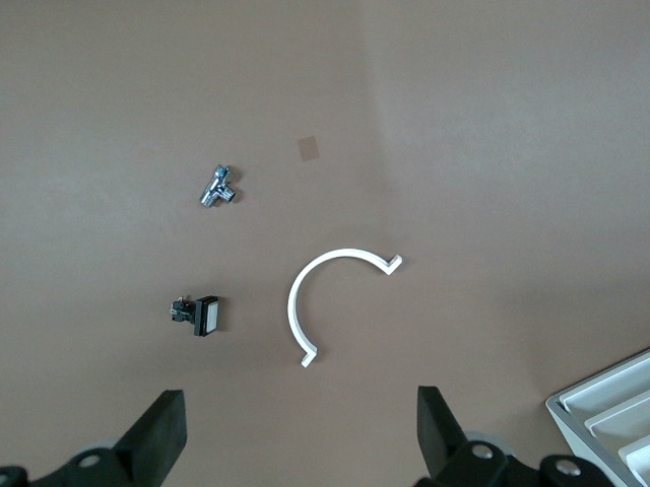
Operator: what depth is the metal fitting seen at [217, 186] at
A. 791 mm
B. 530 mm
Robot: B
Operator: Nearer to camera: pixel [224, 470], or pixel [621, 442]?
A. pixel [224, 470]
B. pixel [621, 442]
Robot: B
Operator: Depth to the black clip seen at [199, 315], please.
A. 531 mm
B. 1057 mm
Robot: A
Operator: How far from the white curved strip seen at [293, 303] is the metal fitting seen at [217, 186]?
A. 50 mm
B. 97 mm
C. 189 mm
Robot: C
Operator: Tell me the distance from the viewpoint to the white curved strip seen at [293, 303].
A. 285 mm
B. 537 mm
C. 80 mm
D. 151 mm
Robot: B
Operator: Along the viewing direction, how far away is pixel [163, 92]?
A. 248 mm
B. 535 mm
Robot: B
